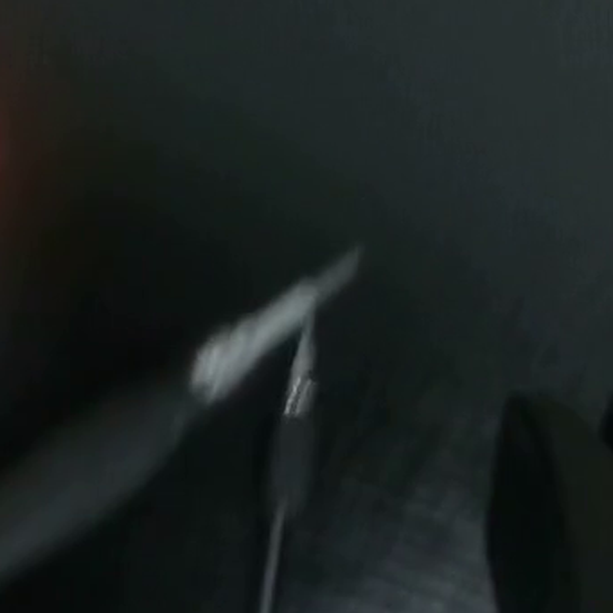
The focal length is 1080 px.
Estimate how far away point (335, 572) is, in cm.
25.2
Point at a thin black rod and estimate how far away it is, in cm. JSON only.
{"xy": [283, 455], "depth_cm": 25.3}
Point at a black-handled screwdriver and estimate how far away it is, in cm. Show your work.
Location: (60, 488)
Endpoints: (76, 423), (131, 496)
Span in pixels = √((131 − 76)² + (496 − 423)²) = 91 px
True span ≈ 2.1 cm
Distance = focal length × true span / span in pixels = 1080 × 2.1 / 91 = 24.9 cm
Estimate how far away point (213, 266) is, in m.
0.255
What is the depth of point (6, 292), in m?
0.247
